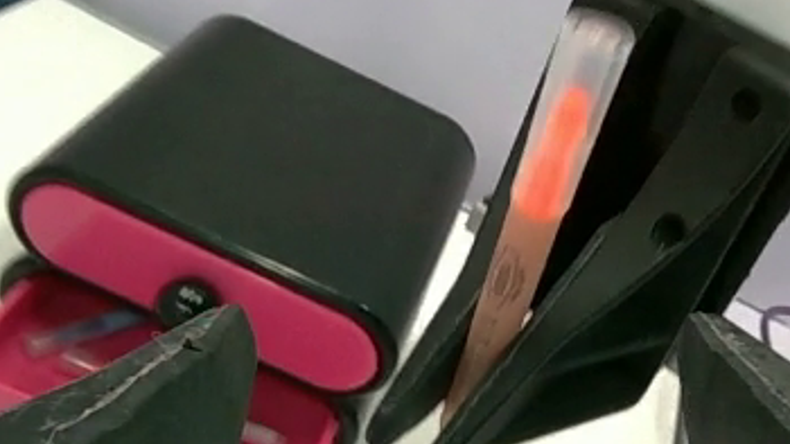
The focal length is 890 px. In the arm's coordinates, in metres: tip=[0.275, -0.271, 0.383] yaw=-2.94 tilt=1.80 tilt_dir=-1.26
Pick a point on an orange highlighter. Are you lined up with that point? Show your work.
Orange highlighter: pixel (592, 43)
Where the gripper would land if lowered straight down: below the picture
Error right in the picture ≈ 0.006 m
Error up in the picture ≈ 0.034 m
Picture right, in the arm's axes = (cos(yaw), sin(yaw)) = (cos(-2.94), sin(-2.94)) = (-0.980, -0.200)
Picture up, in the arm's axes = (-sin(yaw), cos(yaw)) = (0.200, -0.980)
Move = error right · picture right + error up · picture up = 0.006 · (-0.980, -0.200) + 0.034 · (0.200, -0.980) = (0.001, -0.035) m
New position = tip + move = (0.275, -0.271) + (0.001, -0.035) = (0.276, -0.306) m
Length of the move = √(0.001² + (-0.035)²) = 0.035 m
Lined up (within 0.02 m)? 0.035 ≥ 0.02, so no
